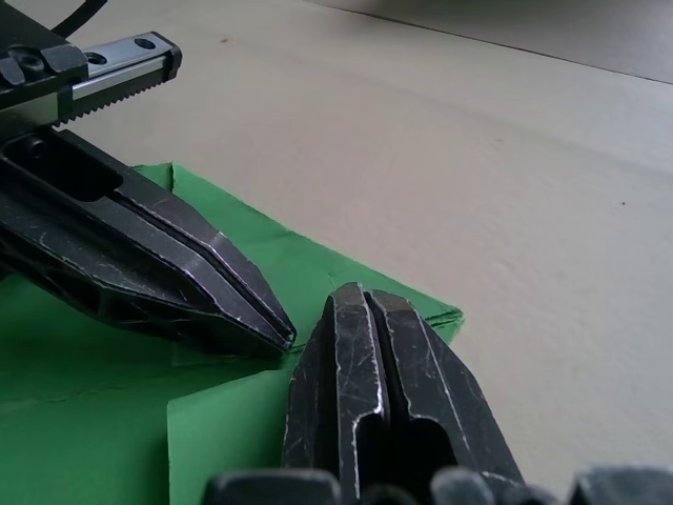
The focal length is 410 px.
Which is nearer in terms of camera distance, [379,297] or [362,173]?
[379,297]

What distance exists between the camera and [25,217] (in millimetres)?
81

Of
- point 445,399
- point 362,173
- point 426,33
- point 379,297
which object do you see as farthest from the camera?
point 426,33

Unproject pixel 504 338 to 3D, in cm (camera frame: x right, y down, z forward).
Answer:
(4.0, 2.1, 9.8)

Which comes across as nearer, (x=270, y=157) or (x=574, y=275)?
(x=574, y=275)

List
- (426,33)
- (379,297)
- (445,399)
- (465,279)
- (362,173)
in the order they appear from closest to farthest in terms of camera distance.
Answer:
(445,399), (379,297), (465,279), (362,173), (426,33)

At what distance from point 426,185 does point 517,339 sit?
56 mm

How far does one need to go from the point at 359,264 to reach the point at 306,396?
55mm

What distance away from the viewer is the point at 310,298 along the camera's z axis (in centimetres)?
11.1

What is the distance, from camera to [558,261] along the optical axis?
0.361ft

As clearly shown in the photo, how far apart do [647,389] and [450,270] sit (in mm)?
50

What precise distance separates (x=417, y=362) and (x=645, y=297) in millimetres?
73

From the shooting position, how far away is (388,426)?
60mm

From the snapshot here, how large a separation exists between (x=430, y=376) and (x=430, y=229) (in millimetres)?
64

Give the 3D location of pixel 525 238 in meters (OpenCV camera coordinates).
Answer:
(0.053, -0.003, 0.116)

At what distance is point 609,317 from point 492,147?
67 millimetres

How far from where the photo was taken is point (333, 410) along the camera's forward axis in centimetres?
6.0

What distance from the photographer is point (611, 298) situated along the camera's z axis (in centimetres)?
10.2

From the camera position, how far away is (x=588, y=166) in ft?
0.43

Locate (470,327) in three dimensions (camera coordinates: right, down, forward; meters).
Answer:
(0.033, 0.019, 0.101)

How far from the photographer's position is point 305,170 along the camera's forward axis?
14.2cm

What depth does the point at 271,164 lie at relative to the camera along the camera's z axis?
144 mm
